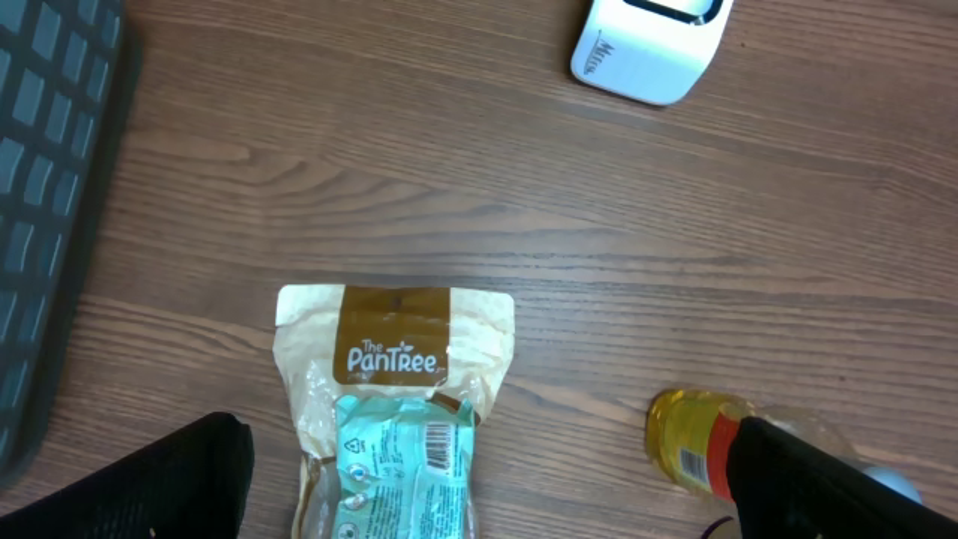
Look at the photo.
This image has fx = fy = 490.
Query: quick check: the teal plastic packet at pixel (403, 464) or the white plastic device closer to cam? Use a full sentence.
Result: Of the teal plastic packet at pixel (403, 464) and the white plastic device, the shallower in depth is the teal plastic packet.
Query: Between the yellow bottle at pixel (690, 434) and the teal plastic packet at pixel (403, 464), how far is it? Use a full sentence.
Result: Measured point to point, the teal plastic packet at pixel (403, 464) and the yellow bottle at pixel (690, 434) are 16.7 cm apart.
